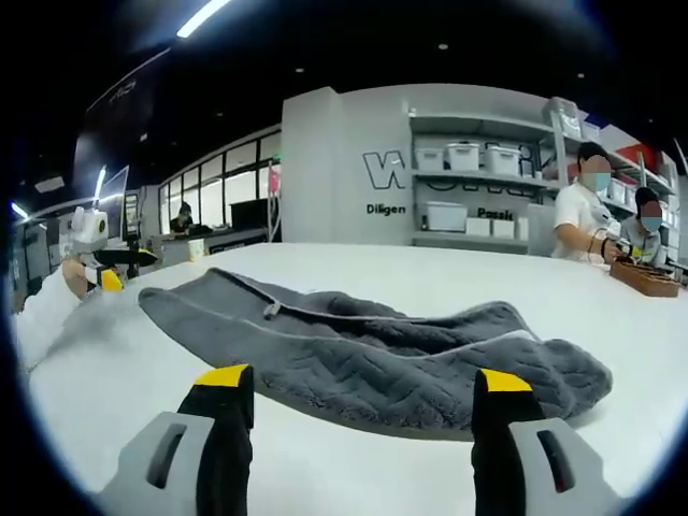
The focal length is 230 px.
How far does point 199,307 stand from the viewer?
0.32m

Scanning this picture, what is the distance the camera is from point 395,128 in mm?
2311

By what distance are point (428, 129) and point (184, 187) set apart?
231.12 inches

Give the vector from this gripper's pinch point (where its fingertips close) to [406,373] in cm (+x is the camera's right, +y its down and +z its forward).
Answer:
(3.0, 3.1, 4.3)

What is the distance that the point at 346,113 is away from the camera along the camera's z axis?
2413mm

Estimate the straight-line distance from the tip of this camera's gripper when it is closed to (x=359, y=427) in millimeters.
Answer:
62

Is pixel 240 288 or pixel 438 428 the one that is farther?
pixel 240 288

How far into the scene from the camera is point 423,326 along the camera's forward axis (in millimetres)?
235

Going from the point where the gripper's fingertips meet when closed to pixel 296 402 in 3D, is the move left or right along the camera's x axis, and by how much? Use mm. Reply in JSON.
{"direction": "left", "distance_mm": 61}

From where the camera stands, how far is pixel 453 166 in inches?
66.84

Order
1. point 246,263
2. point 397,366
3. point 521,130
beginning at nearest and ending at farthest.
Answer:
point 397,366, point 246,263, point 521,130

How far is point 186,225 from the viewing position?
2517 millimetres

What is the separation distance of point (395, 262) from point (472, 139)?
2.31 m

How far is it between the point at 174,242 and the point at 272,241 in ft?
4.52

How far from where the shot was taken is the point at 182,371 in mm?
175

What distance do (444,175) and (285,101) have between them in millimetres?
2424

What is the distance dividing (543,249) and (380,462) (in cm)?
146.5

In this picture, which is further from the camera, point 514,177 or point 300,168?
point 300,168

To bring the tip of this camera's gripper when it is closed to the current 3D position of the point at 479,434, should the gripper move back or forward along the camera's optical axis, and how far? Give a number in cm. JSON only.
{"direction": "back", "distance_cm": 6.4}

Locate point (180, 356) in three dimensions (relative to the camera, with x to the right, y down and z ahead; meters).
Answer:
(-0.215, 0.107, 0.199)

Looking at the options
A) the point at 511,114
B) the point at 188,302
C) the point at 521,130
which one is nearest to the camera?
the point at 188,302

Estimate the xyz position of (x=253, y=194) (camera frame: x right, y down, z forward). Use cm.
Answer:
(-191.8, -137.3, 373.7)

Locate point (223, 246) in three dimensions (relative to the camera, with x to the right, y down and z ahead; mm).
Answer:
(-1499, -243, 2227)

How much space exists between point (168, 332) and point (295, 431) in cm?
25.1

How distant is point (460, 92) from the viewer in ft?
6.34

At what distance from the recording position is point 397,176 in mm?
2452

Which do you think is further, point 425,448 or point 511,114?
point 511,114
